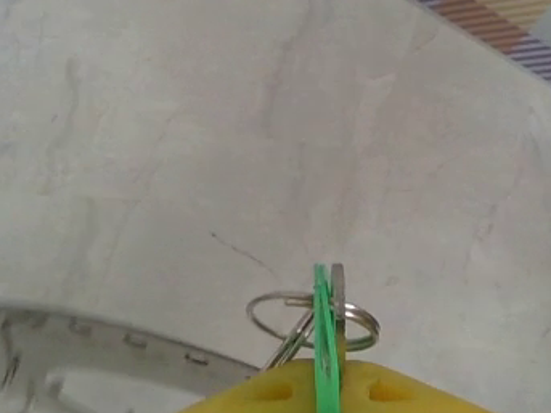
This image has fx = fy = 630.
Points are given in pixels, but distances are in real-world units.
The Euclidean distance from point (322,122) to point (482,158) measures 12.8 cm.
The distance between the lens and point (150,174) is 36.5 cm.
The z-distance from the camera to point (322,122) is 42.6 cm.
